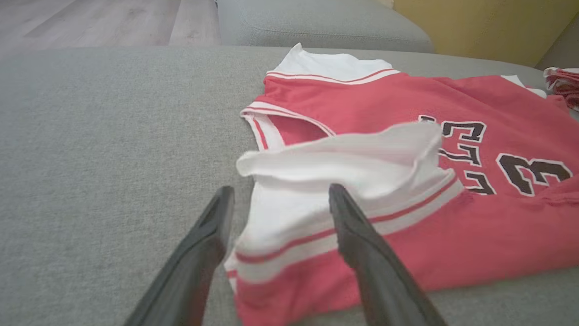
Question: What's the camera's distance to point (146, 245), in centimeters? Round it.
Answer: 13cm

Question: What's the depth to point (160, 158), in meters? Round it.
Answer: 0.17m

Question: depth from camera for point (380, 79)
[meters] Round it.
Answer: 0.27m

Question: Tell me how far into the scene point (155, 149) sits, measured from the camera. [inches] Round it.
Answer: 7in

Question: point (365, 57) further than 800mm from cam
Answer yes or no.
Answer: no

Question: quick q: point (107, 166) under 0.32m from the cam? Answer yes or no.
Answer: yes

